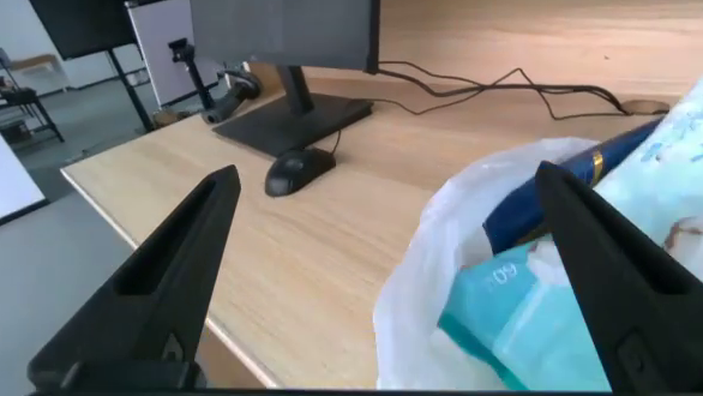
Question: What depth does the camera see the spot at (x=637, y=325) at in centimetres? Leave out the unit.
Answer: 7.6

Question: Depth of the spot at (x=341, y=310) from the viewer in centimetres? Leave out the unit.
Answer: 28.0

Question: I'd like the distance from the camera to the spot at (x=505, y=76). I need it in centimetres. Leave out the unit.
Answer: 56.3

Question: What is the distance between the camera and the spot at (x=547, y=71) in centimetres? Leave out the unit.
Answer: 52.0

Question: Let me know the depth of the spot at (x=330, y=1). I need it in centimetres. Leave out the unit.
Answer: 43.9

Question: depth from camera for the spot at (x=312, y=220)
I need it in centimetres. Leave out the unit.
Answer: 38.8

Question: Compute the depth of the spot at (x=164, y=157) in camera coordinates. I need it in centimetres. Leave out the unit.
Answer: 63.2

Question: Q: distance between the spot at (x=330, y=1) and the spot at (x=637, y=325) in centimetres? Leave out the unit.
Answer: 44.6

